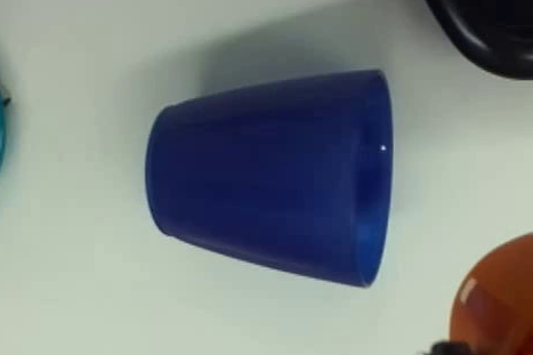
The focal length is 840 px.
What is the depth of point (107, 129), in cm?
33.9
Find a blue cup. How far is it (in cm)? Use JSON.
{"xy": [271, 151], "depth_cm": 27.9}
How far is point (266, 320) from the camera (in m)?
0.363
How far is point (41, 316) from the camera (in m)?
0.368
